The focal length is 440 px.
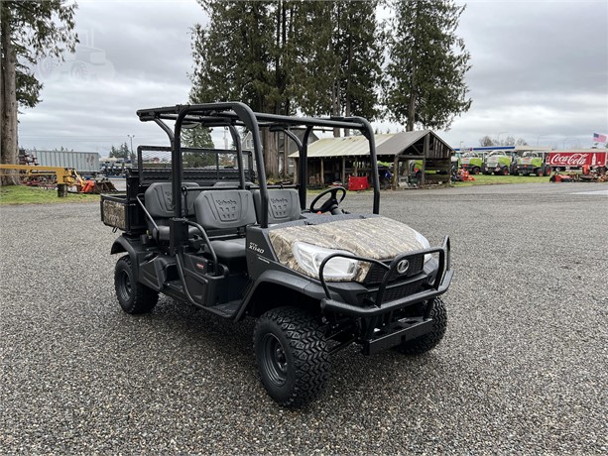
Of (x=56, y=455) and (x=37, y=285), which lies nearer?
(x=56, y=455)

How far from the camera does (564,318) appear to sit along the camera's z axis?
442 centimetres

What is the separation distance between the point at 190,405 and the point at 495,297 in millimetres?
3695

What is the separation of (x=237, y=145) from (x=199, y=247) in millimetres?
1609

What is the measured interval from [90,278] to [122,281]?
159 centimetres

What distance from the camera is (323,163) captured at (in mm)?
27420

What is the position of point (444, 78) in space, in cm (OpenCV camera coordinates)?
(970, -1028, 3057)

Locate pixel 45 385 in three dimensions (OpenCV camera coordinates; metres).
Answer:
(-1.79, 1.09, 3.07)

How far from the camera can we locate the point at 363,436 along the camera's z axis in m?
2.51

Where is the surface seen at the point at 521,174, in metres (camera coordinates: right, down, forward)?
(19.44, -4.75, 39.73)

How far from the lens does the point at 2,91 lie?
2106 centimetres

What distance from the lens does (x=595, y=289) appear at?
17.6 feet

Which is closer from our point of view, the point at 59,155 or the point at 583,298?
the point at 583,298

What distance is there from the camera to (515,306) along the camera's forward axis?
4.76 metres

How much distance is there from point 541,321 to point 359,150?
19.9m

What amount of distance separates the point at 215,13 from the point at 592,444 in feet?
92.2

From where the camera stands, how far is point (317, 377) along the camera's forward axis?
103 inches

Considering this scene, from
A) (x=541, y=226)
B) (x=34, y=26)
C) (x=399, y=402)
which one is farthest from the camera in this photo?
(x=34, y=26)

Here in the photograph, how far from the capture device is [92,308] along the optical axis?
4686 millimetres

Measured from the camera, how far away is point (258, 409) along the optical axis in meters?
2.77

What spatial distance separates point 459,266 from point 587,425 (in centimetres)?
406

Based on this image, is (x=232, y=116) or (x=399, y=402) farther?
(x=232, y=116)

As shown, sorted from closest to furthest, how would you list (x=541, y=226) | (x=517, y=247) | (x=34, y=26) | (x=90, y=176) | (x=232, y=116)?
(x=232, y=116) < (x=517, y=247) < (x=541, y=226) < (x=34, y=26) < (x=90, y=176)
